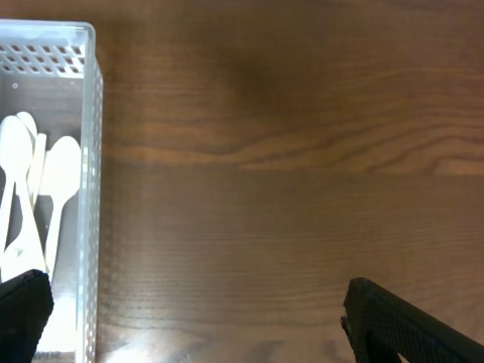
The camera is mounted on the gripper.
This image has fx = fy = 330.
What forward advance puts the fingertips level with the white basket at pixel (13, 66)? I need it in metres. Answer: 0.264 m
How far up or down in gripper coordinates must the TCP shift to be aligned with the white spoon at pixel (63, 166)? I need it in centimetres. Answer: Down by 5.5 cm
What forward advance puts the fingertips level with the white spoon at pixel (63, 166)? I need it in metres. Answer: 0.235 m
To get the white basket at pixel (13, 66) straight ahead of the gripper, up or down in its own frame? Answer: Up
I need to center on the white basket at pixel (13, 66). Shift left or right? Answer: Left
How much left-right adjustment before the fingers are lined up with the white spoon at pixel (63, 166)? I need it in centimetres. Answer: Left by 13.6 cm
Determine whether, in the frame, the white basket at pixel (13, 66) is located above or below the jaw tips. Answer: Above
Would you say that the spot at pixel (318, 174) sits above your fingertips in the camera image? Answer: Yes
